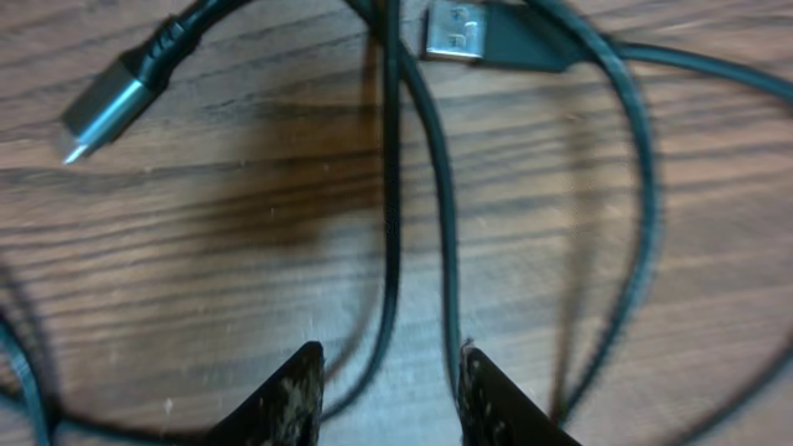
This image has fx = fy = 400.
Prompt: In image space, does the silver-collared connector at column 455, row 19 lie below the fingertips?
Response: No.

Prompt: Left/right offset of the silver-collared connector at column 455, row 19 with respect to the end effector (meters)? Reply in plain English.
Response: 0.015m right, approximately.

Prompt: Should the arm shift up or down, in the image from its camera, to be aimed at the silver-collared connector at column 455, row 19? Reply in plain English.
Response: Up in the wrist-cam view.

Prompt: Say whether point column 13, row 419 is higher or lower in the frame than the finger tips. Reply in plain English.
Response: Point column 13, row 419 is lower in the frame.

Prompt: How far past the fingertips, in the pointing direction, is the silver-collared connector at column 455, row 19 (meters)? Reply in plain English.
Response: Something like 0.041m.

